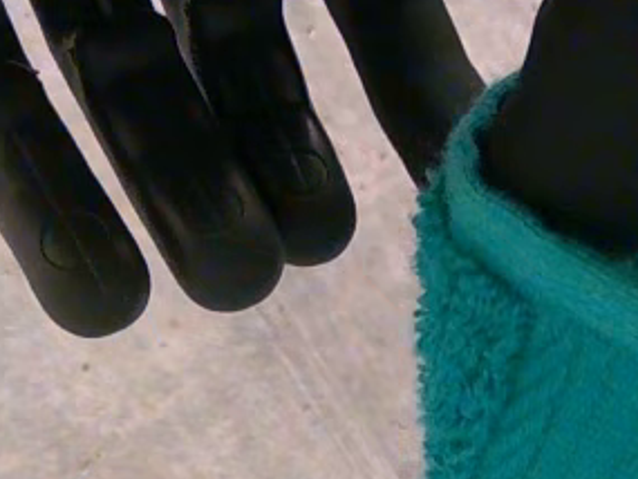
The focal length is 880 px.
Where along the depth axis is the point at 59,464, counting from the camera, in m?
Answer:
roughly 0.594 meters
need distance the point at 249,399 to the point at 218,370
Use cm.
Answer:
roughly 3.1 centimeters
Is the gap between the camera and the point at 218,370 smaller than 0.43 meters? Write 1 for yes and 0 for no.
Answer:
0
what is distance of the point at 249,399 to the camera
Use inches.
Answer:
roughly 25.2 inches
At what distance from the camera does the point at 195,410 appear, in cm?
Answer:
roughly 62.7 centimeters
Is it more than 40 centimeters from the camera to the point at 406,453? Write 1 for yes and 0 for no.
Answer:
1
